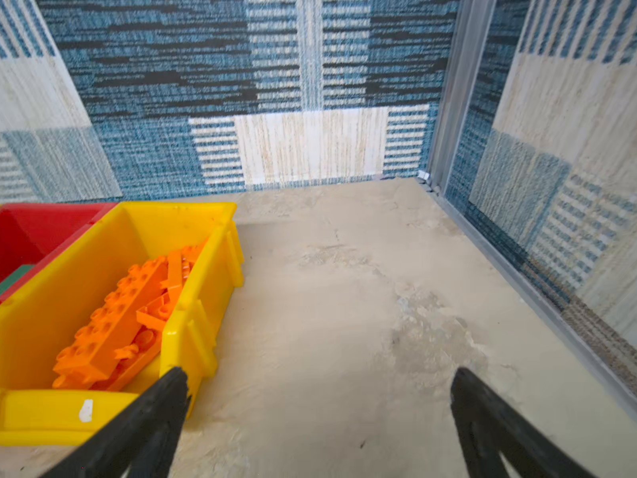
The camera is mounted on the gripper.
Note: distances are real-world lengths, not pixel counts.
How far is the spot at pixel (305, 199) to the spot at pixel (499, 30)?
That's roughly 33 cm.

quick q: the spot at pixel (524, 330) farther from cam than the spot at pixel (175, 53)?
No.

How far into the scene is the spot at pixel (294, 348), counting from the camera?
The depth is 23 cm.

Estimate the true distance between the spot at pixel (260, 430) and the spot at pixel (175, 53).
44 cm

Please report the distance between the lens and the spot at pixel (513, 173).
Estimated at 35 cm.

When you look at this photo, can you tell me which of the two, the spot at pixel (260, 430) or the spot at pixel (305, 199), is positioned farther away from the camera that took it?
The spot at pixel (305, 199) lies farther out.

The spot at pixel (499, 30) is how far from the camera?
About 35 cm.

